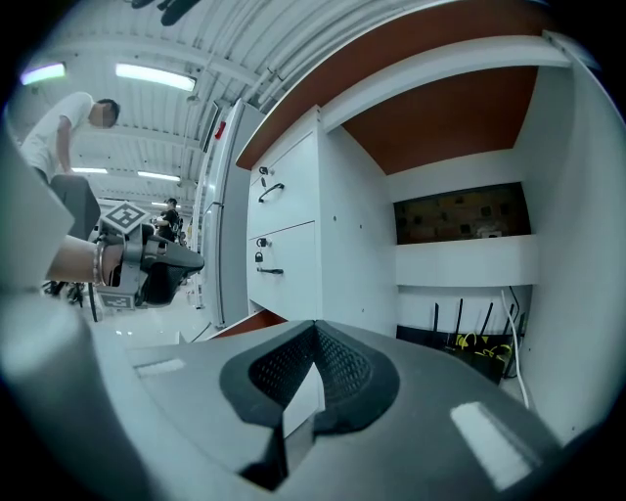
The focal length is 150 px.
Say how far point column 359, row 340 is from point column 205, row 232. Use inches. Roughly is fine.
38 in
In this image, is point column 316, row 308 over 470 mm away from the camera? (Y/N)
N
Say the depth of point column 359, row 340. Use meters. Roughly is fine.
0.08 m
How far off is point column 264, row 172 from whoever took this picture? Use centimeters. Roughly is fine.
33 cm
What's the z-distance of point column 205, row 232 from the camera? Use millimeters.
746 mm
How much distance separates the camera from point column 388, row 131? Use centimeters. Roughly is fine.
31 cm
